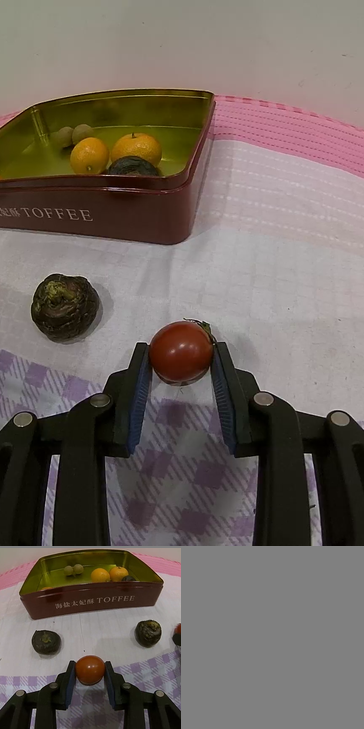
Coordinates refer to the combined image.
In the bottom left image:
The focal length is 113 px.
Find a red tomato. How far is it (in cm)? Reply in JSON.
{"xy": [90, 669], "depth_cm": 9.9}
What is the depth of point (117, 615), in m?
0.167
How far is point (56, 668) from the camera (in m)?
0.126
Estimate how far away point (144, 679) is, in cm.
11.5
